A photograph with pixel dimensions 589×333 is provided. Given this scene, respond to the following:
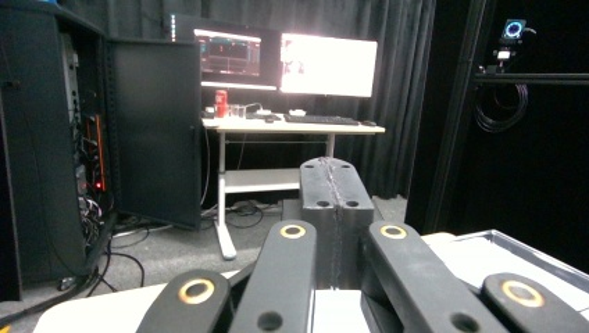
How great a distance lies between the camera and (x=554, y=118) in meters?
1.183

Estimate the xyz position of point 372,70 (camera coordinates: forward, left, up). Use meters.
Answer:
(1.865, -0.496, 0.597)

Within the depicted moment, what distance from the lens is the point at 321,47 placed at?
1.753 m

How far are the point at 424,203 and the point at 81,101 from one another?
1.809 m

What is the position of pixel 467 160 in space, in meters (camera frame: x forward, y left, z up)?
(1.521, -0.886, 0.030)

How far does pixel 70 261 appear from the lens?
4.014 feet

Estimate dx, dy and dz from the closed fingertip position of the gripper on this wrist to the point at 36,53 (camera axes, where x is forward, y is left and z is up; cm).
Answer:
(91.8, 89.6, 39.6)

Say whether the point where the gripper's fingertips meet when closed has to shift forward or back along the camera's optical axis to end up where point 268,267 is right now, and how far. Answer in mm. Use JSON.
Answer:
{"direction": "back", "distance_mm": 54}

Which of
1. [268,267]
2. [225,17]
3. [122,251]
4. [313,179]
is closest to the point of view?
[268,267]

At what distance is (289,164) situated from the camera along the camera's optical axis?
6.818 feet

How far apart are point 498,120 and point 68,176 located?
184.8cm

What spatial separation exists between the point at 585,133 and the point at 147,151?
1900mm

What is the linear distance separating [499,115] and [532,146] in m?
0.199

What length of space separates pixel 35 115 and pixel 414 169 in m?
1.591

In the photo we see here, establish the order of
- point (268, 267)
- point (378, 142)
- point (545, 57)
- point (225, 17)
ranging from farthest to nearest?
point (378, 142) > point (225, 17) > point (545, 57) > point (268, 267)

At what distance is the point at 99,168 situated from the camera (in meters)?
1.584

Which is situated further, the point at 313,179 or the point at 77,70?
the point at 77,70

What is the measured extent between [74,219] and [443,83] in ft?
5.565

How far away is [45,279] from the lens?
121.0cm

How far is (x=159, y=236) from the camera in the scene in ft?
5.628

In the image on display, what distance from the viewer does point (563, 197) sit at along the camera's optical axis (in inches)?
45.45

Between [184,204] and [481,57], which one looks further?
[184,204]

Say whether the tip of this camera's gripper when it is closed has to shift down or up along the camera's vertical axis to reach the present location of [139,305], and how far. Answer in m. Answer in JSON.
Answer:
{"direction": "down", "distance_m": 0.189}

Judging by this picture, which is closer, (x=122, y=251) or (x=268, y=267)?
(x=268, y=267)

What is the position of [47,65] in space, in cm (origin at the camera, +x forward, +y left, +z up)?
(105.0, 86.4, 35.3)

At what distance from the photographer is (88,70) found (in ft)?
4.812

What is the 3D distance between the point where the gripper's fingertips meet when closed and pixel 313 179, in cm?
1.4
